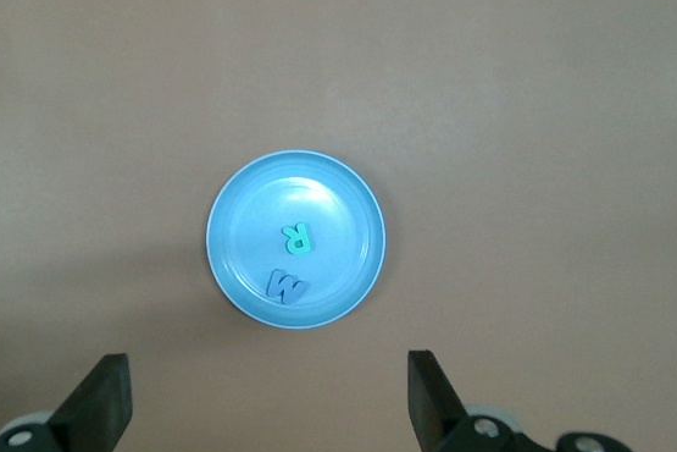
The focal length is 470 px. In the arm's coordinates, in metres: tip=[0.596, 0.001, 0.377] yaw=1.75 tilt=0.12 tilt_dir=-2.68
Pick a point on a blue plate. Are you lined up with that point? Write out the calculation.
Blue plate: pixel (294, 227)
Going straight down, the gripper lands at: (300, 238)
Error right in the image ≈ -0.007 m
Error up in the image ≈ 0.012 m
Image right, in the arm's axes = (cos(yaw), sin(yaw)) = (cos(1.75), sin(1.75)) = (-0.178, 0.984)
Image up, in the arm's axes = (-sin(yaw), cos(yaw)) = (-0.984, -0.178)
Move = error right × image right + error up × image up = -0.007 × (-0.178, 0.984) + 0.012 × (-0.984, -0.178) = (-0.011, -0.009) m
Goal = tip + move = (0.596, 0.001) + (-0.011, -0.009) = (0.585, -0.008) m
Distance to move = √((-0.011)² + (-0.009)²) = 0.014 m
Lined up (within 0.02 m)? 0.014 < 0.02, so yes
